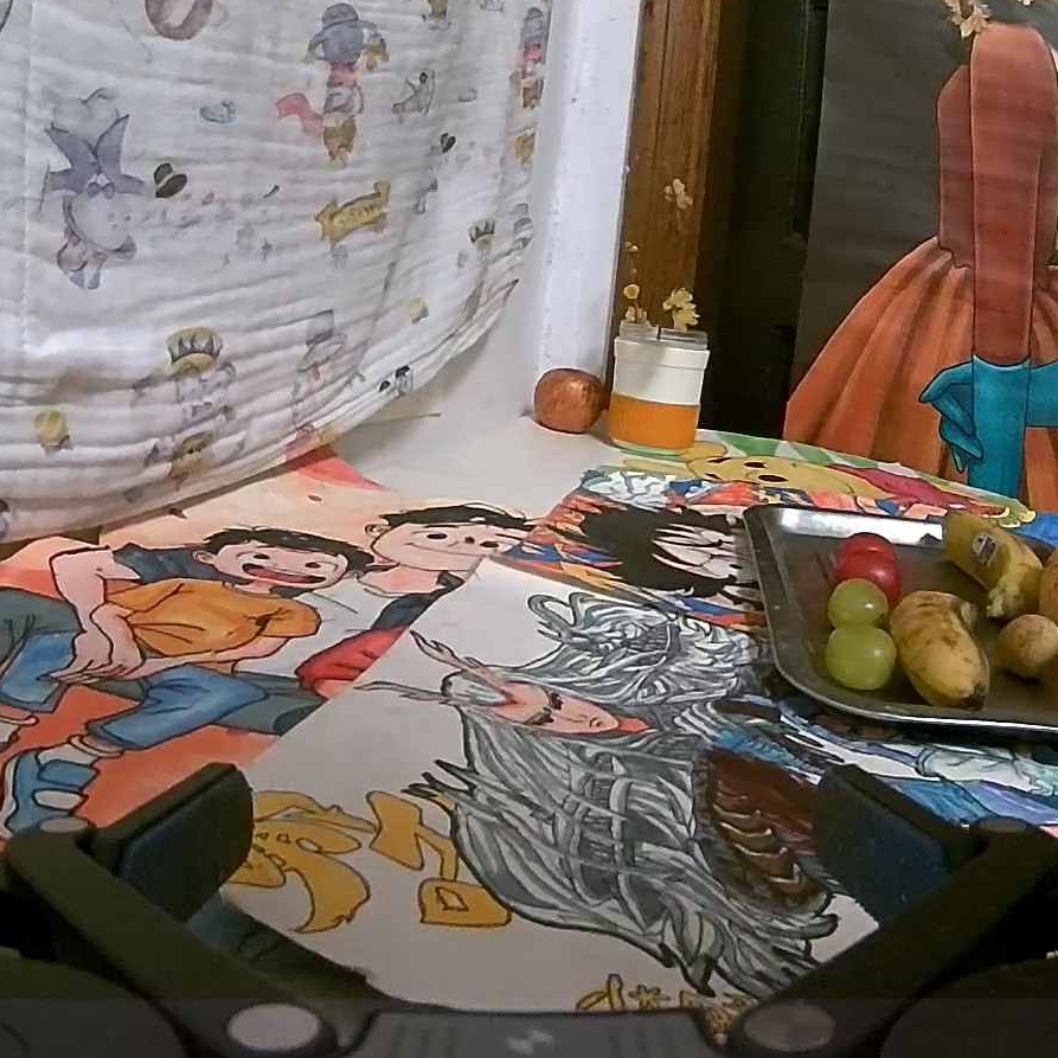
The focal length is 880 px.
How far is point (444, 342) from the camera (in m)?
0.585
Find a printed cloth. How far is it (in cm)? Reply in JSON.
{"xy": [52, 130], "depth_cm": 24.9}
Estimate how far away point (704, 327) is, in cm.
93.3
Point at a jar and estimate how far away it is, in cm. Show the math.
Position in the image: (658, 366)
Edge pixels: (611, 383), (699, 396)
Apparent span = √((699 - 611)² + (396 - 383)²) = 89 px
True span ≈ 7.7 cm
Depth = focal length × true span / apparent span = 880 × 7.7 / 89 = 76.1 cm
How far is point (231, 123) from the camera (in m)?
0.329
